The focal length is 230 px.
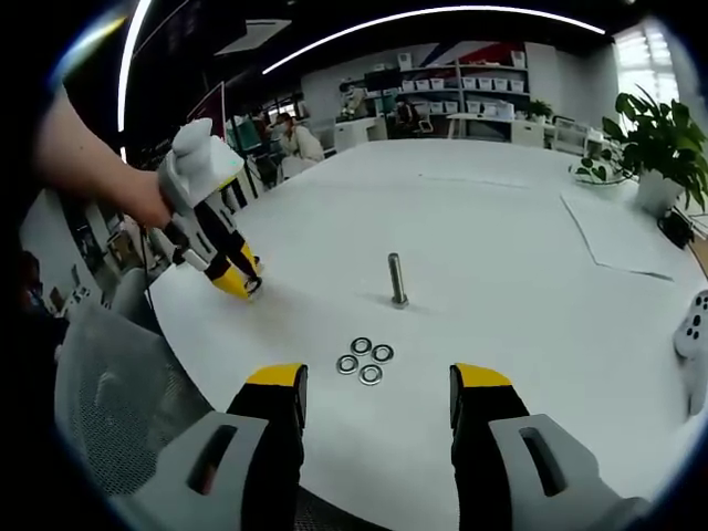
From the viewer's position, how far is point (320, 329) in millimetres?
230

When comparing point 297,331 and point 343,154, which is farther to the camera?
point 343,154

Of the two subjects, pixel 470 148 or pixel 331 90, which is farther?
pixel 331 90

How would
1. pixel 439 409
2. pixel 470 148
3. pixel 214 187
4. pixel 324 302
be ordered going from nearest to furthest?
pixel 439 409 < pixel 214 187 < pixel 324 302 < pixel 470 148

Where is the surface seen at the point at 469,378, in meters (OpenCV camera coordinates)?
(0.044, 0.050, 0.087)

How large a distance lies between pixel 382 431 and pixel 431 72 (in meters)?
5.608

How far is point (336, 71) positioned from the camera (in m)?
4.038

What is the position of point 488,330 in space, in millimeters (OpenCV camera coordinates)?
(110, 60, 190)

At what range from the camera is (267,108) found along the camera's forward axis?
4.344 m

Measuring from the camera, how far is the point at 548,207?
33.8 centimetres

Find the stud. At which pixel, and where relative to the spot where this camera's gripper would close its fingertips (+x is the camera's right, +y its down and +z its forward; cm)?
[395,279], offset (1.3, -4.2, 8.8)

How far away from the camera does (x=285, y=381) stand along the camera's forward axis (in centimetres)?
8.7

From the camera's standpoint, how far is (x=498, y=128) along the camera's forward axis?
3.332 metres

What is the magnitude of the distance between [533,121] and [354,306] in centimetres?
339.9

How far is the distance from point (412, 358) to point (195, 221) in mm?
254

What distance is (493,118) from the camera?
2134 millimetres

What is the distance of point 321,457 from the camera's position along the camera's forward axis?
127 mm

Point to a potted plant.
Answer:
(664, 138)

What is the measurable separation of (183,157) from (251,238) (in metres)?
0.317
